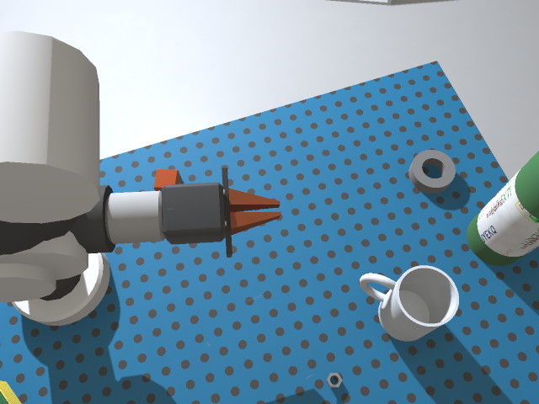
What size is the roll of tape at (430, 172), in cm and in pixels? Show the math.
Real size ≈ 6.3 cm
Edges: (422, 190), (441, 152)
Size in the image = sqrt((441 - 422)^2 + (190 - 152)^2) = 42 px
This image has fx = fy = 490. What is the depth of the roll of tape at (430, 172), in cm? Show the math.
Depth = focal length * real size / size in the image = 490 * 6.3 / 42 = 73.5 cm
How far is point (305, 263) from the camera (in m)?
0.651
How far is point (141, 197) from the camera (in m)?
0.504
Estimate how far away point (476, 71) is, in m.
1.742
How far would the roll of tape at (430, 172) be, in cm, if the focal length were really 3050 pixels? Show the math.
Depth = focal length * real size / size in the image = 3050 * 6.3 / 42 = 457.5 cm
